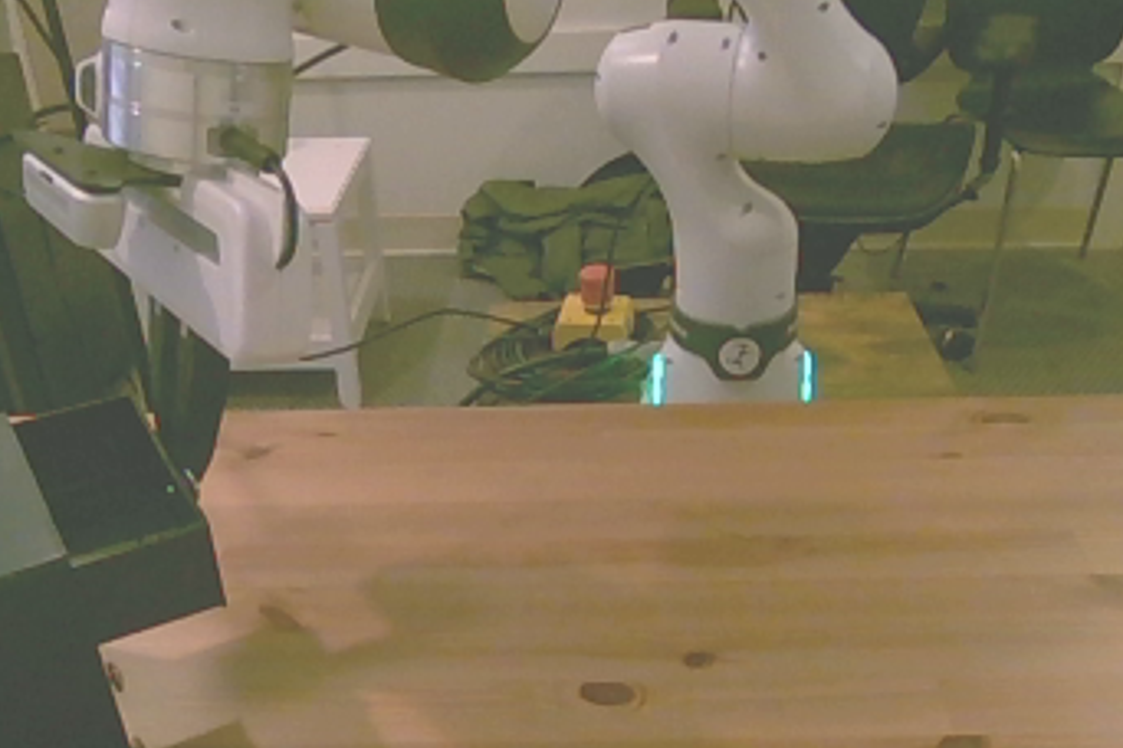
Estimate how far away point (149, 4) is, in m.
0.55
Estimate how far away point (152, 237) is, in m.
0.63
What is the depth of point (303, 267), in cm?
57.1
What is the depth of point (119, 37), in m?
0.56
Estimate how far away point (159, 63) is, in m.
0.56
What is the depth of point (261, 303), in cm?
56.4
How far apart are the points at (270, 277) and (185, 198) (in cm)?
6.9
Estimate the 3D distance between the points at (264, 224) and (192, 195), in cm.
5.4
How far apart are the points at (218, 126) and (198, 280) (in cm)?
7.0
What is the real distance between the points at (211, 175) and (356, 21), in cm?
10.6
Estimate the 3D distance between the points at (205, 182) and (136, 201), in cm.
8.9
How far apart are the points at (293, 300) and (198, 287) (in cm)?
5.4
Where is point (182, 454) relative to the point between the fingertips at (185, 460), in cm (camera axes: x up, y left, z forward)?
0.3, -0.5, -2.5
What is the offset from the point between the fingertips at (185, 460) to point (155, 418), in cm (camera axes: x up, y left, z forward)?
2.3, 1.4, -0.7
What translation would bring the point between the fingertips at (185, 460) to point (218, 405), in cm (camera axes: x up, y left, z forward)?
2.8, -2.6, -3.1
